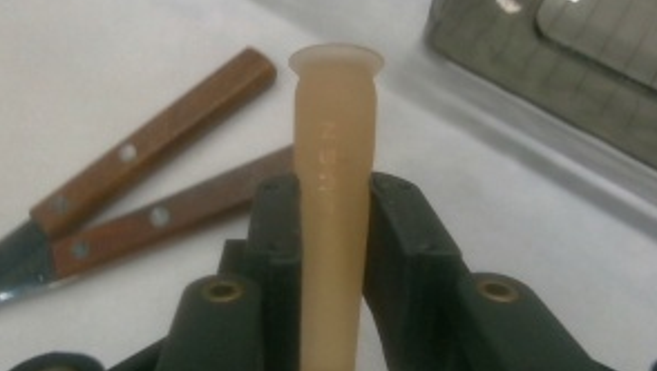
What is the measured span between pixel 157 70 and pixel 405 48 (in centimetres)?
9.8

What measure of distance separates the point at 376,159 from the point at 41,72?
13.7 cm

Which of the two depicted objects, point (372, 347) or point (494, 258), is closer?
point (372, 347)

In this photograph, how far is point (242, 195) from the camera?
0.157 m

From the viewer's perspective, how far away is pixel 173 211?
15.3 centimetres

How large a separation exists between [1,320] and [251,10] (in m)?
0.147

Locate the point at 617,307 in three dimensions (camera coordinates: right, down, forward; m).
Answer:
(0.089, 0.038, 0.157)

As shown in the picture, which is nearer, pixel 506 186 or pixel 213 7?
pixel 506 186

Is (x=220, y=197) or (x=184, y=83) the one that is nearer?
(x=220, y=197)

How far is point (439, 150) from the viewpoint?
0.176 meters

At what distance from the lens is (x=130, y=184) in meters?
0.163

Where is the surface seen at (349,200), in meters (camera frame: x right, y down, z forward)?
(0.003, 0.002, 0.084)

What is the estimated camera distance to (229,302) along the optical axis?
6.5cm

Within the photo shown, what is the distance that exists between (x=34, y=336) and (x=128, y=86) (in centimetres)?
9.5

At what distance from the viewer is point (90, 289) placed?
0.153m

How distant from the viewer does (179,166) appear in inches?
6.72

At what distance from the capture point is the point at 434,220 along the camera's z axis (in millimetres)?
82

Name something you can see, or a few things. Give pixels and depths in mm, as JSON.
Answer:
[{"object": "fork", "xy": [18, 269], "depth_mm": 147}, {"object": "knife", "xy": [153, 217], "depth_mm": 152}, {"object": "smoky plastic bin", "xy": [622, 34], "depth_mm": 141}, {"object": "beige plastic handle", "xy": [331, 179], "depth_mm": 82}, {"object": "pale beige handle", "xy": [331, 235], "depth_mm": 84}]
